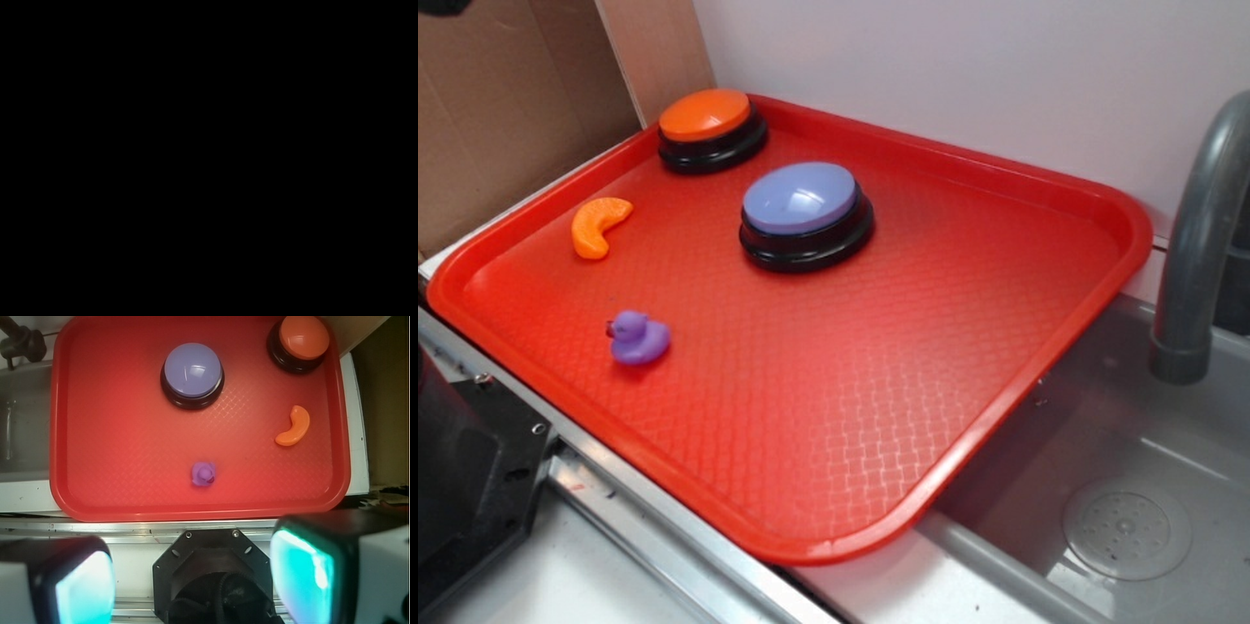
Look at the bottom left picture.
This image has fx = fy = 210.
From where the picture was taken, the lavender button near [193, 370] is about 0.259 m away.
From the lens, the orange crescent toy near [294, 427] is about 0.281 m away.
